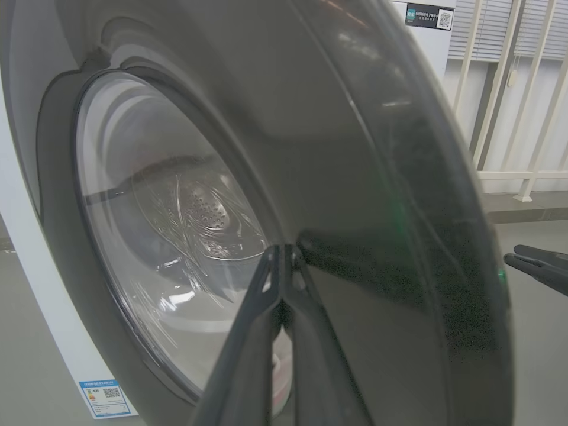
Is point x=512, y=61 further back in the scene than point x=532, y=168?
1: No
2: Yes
1

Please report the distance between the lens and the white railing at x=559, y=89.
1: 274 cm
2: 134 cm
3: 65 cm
2

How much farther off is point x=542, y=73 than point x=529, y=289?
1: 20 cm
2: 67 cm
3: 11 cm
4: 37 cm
4

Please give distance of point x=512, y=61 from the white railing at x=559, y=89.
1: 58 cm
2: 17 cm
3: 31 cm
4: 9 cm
3

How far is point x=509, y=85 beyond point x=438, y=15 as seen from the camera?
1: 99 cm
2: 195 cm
1

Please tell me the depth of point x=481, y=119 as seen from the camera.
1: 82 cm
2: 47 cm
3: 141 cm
3

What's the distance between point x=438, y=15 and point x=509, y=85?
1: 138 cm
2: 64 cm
1

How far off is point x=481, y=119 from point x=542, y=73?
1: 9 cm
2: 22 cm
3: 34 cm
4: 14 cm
3

